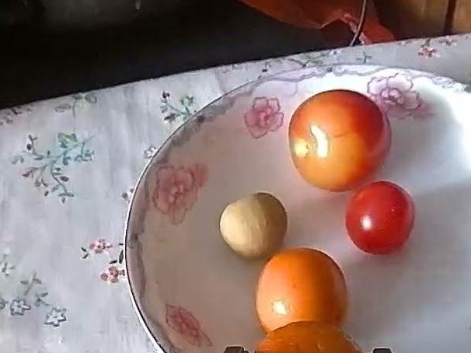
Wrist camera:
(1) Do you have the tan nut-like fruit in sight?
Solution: Yes
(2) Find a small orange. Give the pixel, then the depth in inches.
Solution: (301, 289), 7 inches
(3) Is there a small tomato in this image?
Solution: Yes
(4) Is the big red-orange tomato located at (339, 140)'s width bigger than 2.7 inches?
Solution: No
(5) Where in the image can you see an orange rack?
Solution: Not in frame
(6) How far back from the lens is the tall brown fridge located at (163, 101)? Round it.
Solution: Not in this picture
